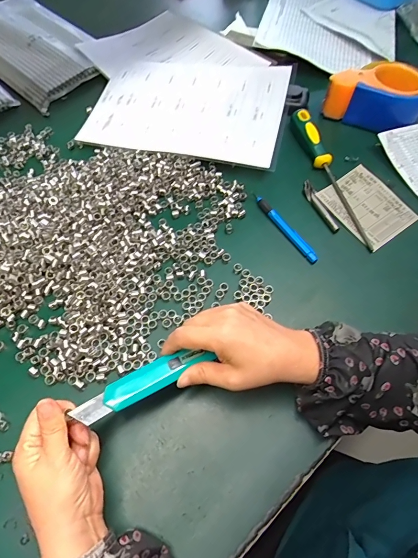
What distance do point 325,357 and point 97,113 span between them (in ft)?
1.665

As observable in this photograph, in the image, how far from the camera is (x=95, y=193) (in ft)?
1.522

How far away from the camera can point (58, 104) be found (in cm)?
59.8

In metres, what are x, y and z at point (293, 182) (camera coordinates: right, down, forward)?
(0.120, -0.137, 0.491)

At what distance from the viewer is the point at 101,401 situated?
0.976 feet

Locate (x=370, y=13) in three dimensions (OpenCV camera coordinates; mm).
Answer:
(331, -545, 712)

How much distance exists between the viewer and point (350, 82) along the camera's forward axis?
1.676 ft

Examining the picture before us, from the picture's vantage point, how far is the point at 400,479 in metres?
0.277

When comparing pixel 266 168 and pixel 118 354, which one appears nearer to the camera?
pixel 118 354

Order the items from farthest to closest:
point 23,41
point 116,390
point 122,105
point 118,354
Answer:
point 23,41 → point 122,105 → point 118,354 → point 116,390

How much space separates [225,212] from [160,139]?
164 mm

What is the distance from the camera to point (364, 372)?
29.8 centimetres

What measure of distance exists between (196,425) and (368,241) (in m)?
0.310

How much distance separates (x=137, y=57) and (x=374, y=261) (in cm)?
54.8

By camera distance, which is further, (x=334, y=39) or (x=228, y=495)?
(x=334, y=39)

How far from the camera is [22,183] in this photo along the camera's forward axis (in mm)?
495

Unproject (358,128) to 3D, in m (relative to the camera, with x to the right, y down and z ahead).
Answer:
(0.240, -0.240, 0.554)

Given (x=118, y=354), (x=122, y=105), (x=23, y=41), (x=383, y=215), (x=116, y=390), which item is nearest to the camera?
(x=116, y=390)

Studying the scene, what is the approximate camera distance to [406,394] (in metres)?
0.310

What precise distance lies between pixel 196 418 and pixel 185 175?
0.324 meters

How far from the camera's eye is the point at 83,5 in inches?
37.68

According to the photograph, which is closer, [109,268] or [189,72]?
[109,268]

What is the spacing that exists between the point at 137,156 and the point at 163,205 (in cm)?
9.2
